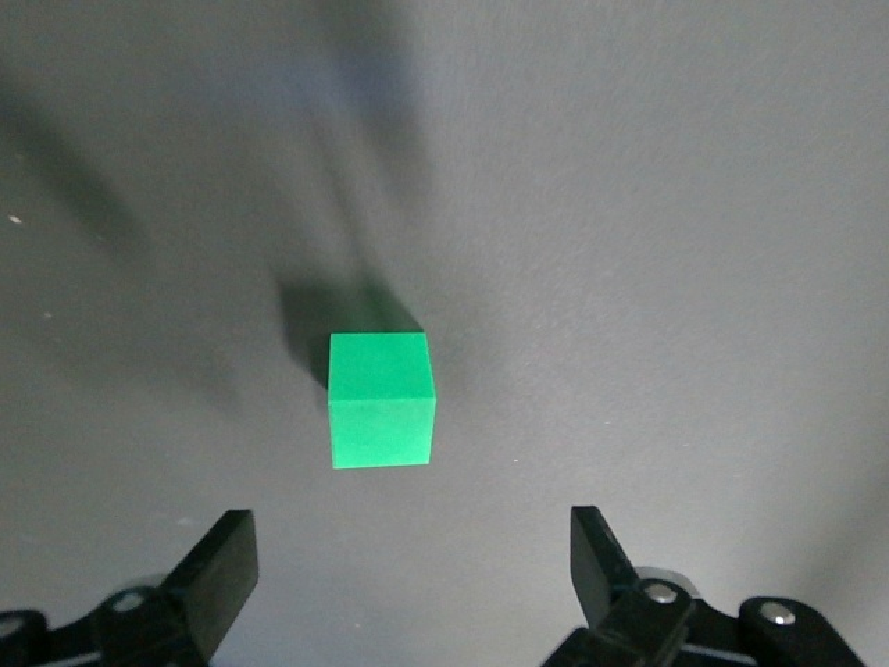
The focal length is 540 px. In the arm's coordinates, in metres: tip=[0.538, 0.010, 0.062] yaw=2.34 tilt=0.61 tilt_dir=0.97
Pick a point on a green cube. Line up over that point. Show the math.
Green cube: at (382, 399)
Spot straight below the gripper: (404, 452)
Offset right in the picture ≈ -0.005 m
Offset up in the picture ≈ 0.027 m
Picture right, in the arm's axes = (cos(yaw), sin(yaw)) = (cos(2.34), sin(2.34)) = (-0.696, 0.718)
Picture up, in the arm's axes = (-sin(yaw), cos(yaw)) = (-0.718, -0.696)
Move = offset right × picture right + offset up × picture up = -0.005 × (-0.696, 0.718) + 0.027 × (-0.718, -0.696) = (-0.016, -0.022) m
Target = tip + move = (0.538, 0.010) + (-0.016, -0.022) = (0.522, -0.012) m
Distance to move = √((-0.016)² + (-0.022)²) = 0.027 m
Lined up to begin with (within 0.02 m)? 0.027 ≥ 0.02, so no
